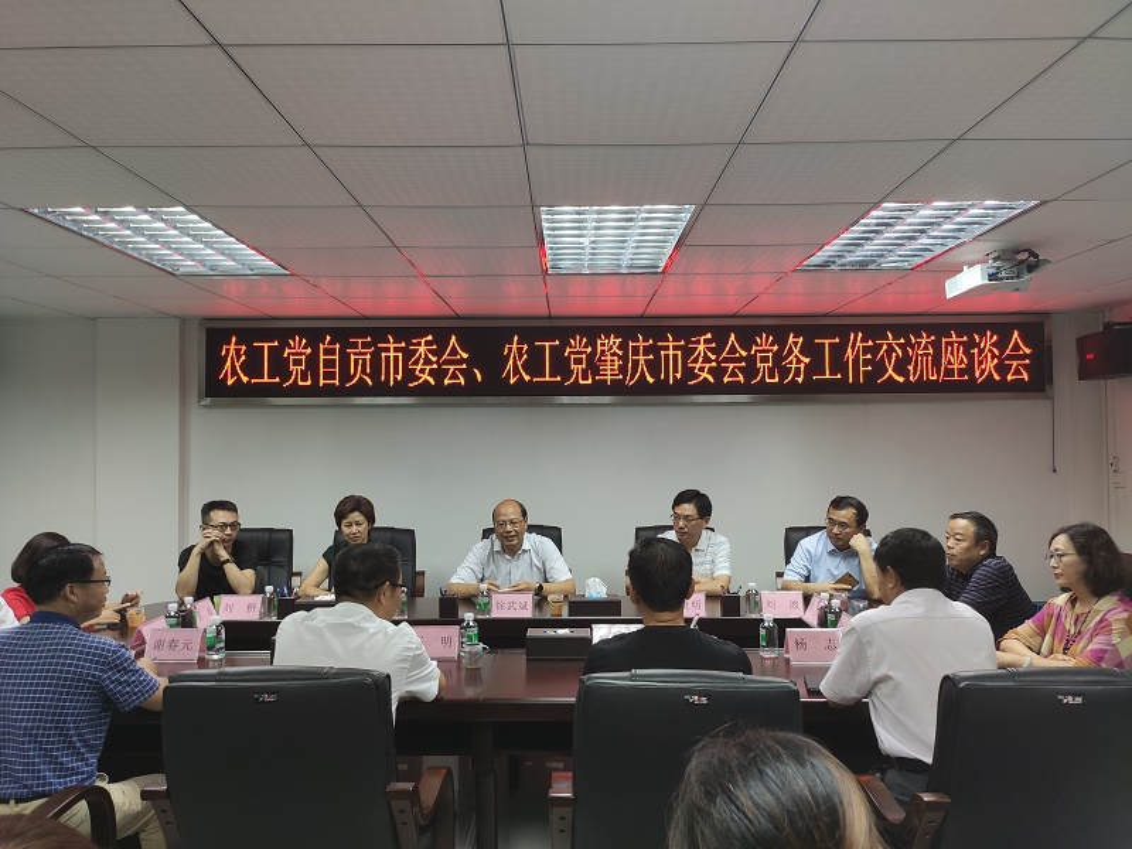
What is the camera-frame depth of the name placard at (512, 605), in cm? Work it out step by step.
Edges: (490, 605), (534, 605)
Real size across the view: about 21.2 cm
Size in the image = 534 - 490 = 44 px
Focal length: about 850 px
Distance from the camera = focal length * real size / size in the image = 850 * 21.2 / 44 = 409.5 cm
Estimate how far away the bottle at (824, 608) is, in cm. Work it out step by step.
Edges: (824, 594), (824, 628)
Real size across the view: about 15.1 cm
Size in the image = 628 - 594 = 34 px
Distance from the camera = focal length * real size / size in the image = 850 * 15.1 / 34 = 377.5 cm
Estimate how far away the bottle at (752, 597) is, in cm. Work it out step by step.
Edges: (751, 582), (753, 616)
Real size across the view: about 16.6 cm
Size in the image = sqrt((753 - 751)^2 + (616 - 582)^2) = 34 px
Distance from the camera = focal length * real size / size in the image = 850 * 16.6 / 34 = 415.0 cm
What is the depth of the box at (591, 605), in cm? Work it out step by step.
Edges: (567, 608), (621, 606)
Real size across the view: about 25.1 cm
Size in the image = sqrt((621 - 567)^2 + (608 - 606)^2) = 54 px
Distance from the camera = focal length * real size / size in the image = 850 * 25.1 / 54 = 395.1 cm
